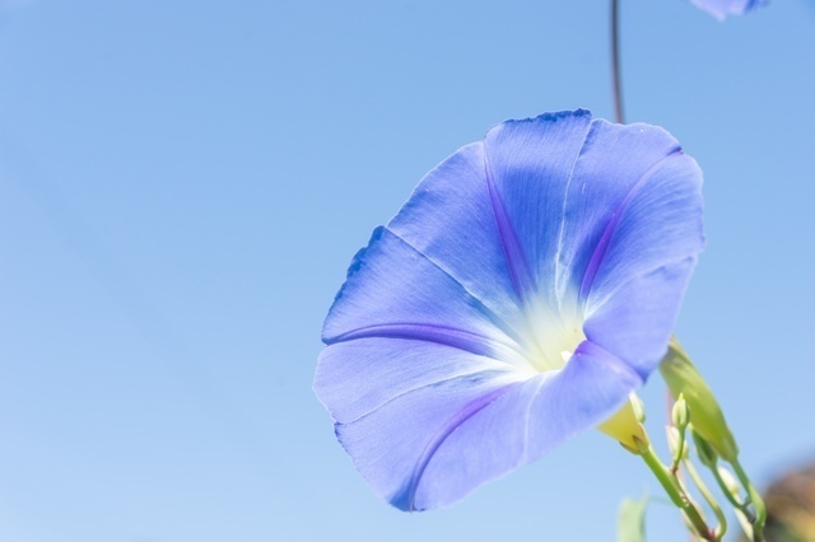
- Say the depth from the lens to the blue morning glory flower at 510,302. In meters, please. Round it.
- 0.26m
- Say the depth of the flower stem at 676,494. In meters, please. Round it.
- 0.23m
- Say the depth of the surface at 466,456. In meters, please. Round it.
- 0.22m
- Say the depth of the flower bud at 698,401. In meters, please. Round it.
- 0.25m
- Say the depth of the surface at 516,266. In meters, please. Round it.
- 0.26m
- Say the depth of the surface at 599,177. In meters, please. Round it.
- 0.24m
